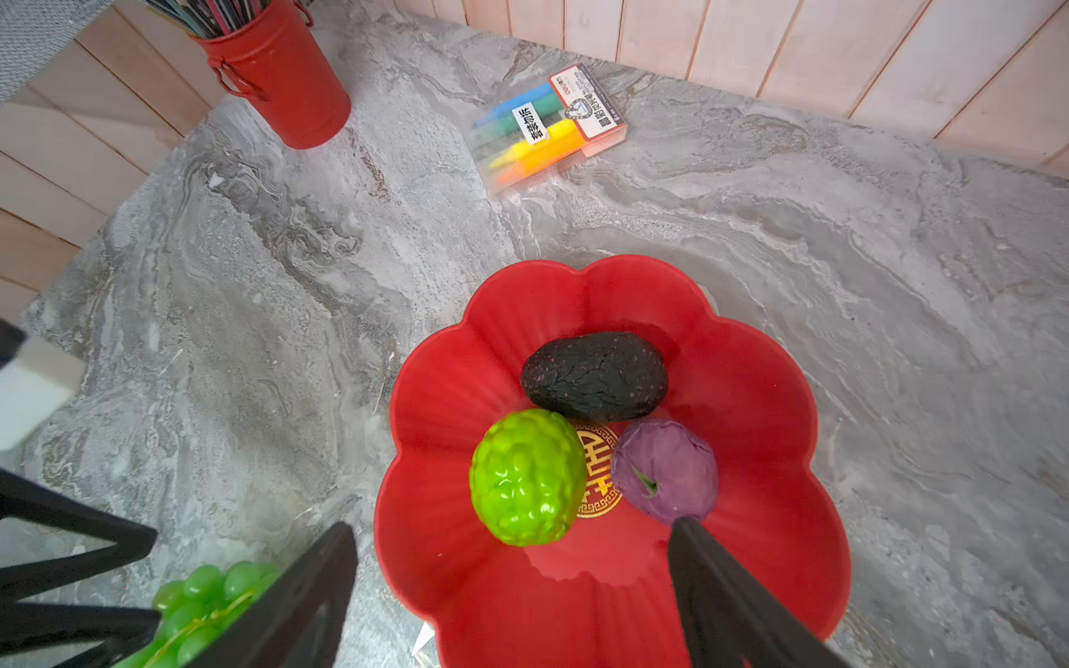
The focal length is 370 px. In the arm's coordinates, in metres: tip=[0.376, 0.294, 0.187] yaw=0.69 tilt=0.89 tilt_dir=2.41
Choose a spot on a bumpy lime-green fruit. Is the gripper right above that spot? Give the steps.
Bumpy lime-green fruit: pixel (529, 462)
Spot straight below the gripper: (554, 523)
Offset right in the picture ~ -0.012 m
Offset up in the picture ~ 0.027 m
Picture right, in the arm's axes = (cos(yaw), sin(yaw)) = (cos(0.69), sin(0.69)) = (0.771, 0.637)
Picture up, in the arm's axes = (-sin(yaw), cos(yaw)) = (-0.637, 0.771)
Move = offset right * picture right + offset up * picture up = -0.012 * (0.771, 0.637) + 0.027 * (-0.637, 0.771) = (-0.026, 0.013) m
Goal = tip + move = (0.376, 0.294) + (-0.026, 0.013) = (0.350, 0.307) m
Length of the move = sqrt((-0.026)**2 + 0.013**2) = 0.029 m
Lined up (within 0.02 m)? 0.029 >= 0.02, so no
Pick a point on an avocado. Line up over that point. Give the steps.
Avocado: pixel (596, 377)
Spot straight below the gripper: (554, 523)
Offset right in the picture ~ 0.027 m
Offset up in the picture ~ 0.075 m
Picture right, in the arm's axes = (cos(yaw), sin(yaw)) = (cos(0.69), sin(0.69)) = (0.771, 0.637)
Picture up, in the arm's axes = (-sin(yaw), cos(yaw)) = (-0.637, 0.771)
Move = offset right * picture right + offset up * picture up = 0.027 * (0.771, 0.637) + 0.075 * (-0.637, 0.771) = (-0.027, 0.075) m
Goal = tip + move = (0.376, 0.294) + (-0.027, 0.075) = (0.349, 0.369) m
Length of the move = sqrt((-0.027)**2 + 0.075**2) = 0.080 m
Lined up before the move (within 0.02 m)? 0.080 >= 0.02, so no
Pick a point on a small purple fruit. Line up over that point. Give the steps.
Small purple fruit: pixel (662, 457)
Spot straight below the gripper: (554, 523)
Offset right in the picture ~ 0.060 m
Offset up in the picture ~ 0.031 m
Picture right, in the arm's axes = (cos(yaw), sin(yaw)) = (cos(0.69), sin(0.69)) = (0.771, 0.637)
Picture up, in the arm's axes = (-sin(yaw), cos(yaw)) = (-0.637, 0.771)
Move = offset right * picture right + offset up * picture up = 0.060 * (0.771, 0.637) + 0.031 * (-0.637, 0.771) = (0.027, 0.062) m
Goal = tip + move = (0.376, 0.294) + (0.027, 0.062) = (0.403, 0.356) m
Length of the move = sqrt(0.027**2 + 0.062**2) = 0.068 m
Lined up before the move (within 0.02 m)? 0.068 >= 0.02, so no
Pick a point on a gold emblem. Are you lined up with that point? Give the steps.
Gold emblem: pixel (599, 439)
Spot straight below the gripper: (554, 523)
Offset right in the picture ~ 0.028 m
Offset up in the picture ~ 0.048 m
Picture right, in the arm's axes = (cos(yaw), sin(yaw)) = (cos(0.69), sin(0.69)) = (0.771, 0.637)
Picture up, in the arm's axes = (-sin(yaw), cos(yaw)) = (-0.637, 0.771)
Move = offset right * picture right + offset up * picture up = 0.028 * (0.771, 0.637) + 0.048 * (-0.637, 0.771) = (-0.009, 0.055) m
Goal = tip + move = (0.376, 0.294) + (-0.009, 0.055) = (0.367, 0.349) m
Length of the move = sqrt((-0.009)**2 + 0.055**2) = 0.056 m
Lined up (within 0.02 m)? 0.056 >= 0.02, so no
